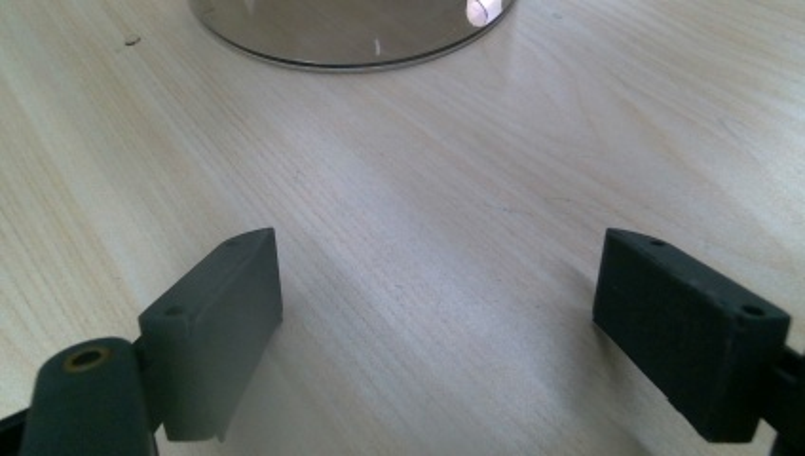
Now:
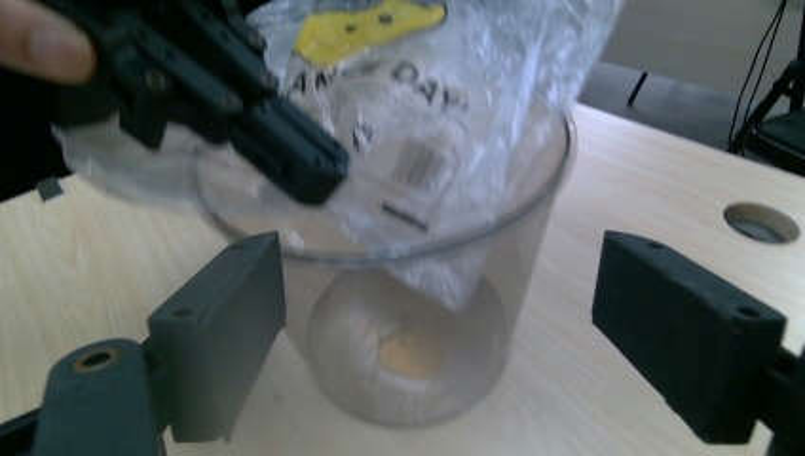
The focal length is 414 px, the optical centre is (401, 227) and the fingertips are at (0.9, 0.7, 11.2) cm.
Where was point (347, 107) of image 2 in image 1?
out of view
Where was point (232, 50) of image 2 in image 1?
out of view
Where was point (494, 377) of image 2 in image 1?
[494, 19]
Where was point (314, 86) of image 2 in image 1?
out of view
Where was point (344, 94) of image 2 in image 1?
out of view
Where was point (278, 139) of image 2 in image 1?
out of view
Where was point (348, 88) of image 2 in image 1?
out of view
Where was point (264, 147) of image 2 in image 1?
out of view
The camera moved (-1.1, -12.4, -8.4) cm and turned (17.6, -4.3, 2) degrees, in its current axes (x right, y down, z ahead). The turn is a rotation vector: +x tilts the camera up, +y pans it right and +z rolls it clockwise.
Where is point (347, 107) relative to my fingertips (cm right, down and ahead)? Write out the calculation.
Same point in image 1: out of view, so can't triangulate
Depth: about 18.6 cm
Right of the camera = (x - centre x) * depth / focal length = (347 - 401) * 18.6 / 414 = -2.4 cm
Down from the camera = (y - centre y) * depth / focal length = (107 - 227) * 18.6 / 414 = -5.4 cm
From the fingertips = (right, down, depth) - fingertips = (-2.4, -5.4, 18.6) - (0.9, 0.7, 11.2) = (-3.3, -6.1, 7.4) cm
Between the fingers? no
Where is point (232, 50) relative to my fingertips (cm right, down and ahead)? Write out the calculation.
Same point in image 1: out of view, so can't triangulate
Depth: about 14.9 cm
Right of the camera = (x - centre x) * depth / focal length = (232 - 401) * 14.9 / 414 = -6.1 cm
Down from the camera = (y - centre y) * depth / focal length = (50 - 227) * 14.9 / 414 = -6.4 cm
From the fingertips = (right, down, depth) - fingertips = (-6.1, -6.4, 14.9) - (0.9, 0.7, 11.2) = (-7.0, -7.1, 3.7) cm
Between the fingers? no
